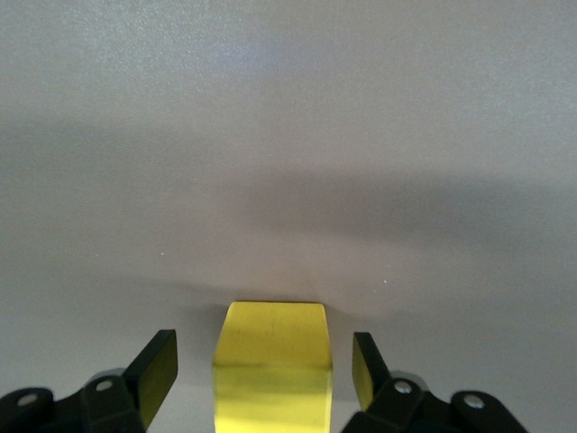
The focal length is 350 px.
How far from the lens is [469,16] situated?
14.4cm

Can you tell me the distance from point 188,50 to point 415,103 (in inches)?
4.02

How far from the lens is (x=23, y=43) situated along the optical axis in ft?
0.502

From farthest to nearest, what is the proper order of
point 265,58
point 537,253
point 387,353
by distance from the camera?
point 387,353, point 537,253, point 265,58

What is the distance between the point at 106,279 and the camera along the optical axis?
18.5cm

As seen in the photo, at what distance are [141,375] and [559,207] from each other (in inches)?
7.65

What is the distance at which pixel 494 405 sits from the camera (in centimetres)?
9.8

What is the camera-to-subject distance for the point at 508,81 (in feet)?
0.493

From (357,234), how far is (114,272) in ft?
0.421

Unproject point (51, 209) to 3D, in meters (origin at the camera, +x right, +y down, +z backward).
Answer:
(-0.121, -0.004, -0.175)

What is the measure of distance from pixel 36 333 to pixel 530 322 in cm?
27.3

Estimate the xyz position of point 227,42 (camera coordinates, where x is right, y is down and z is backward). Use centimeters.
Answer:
(-2.7, -7.6, -15.0)

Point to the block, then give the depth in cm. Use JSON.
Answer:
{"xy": [271, 364], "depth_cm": 13.9}

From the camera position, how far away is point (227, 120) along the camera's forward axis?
159mm

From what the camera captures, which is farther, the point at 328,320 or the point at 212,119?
the point at 328,320

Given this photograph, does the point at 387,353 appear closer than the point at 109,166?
No

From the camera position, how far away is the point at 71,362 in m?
0.202

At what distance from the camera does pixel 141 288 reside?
0.610ft
